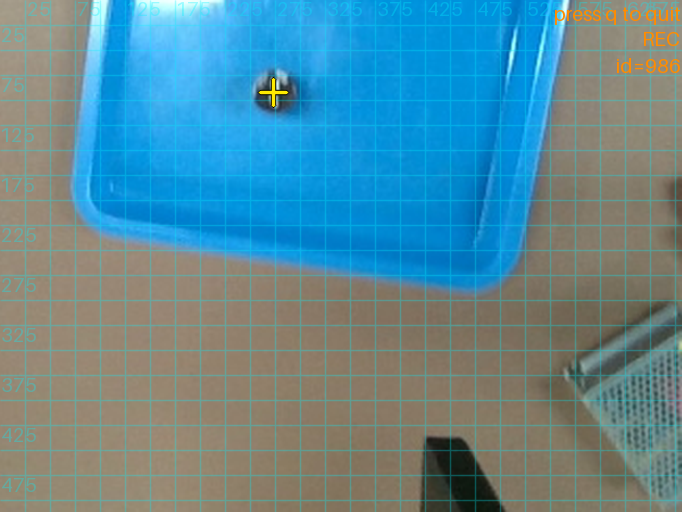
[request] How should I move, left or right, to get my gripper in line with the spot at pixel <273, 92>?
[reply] Right.
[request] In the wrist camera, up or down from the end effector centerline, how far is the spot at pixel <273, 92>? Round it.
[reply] 8 cm up.
